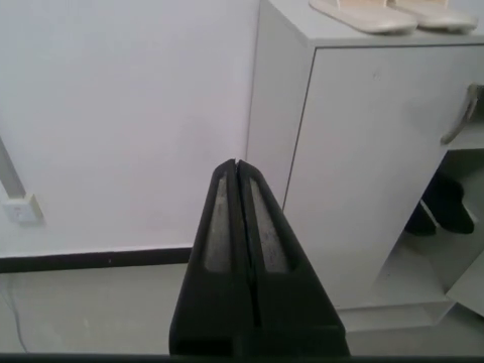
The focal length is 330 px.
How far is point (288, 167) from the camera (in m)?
0.543
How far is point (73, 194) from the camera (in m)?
0.889
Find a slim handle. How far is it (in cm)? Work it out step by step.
Pixel: (474, 90)
Edges: (448, 143), (479, 84)
Size in pixels = √((479 - 448)² + (143 - 84)²) = 67 px
Real size ≈ 9.8 cm
Depth = focal length · real size / size in pixels = 330 · 9.8 / 67 = 48.3 cm
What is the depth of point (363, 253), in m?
0.730
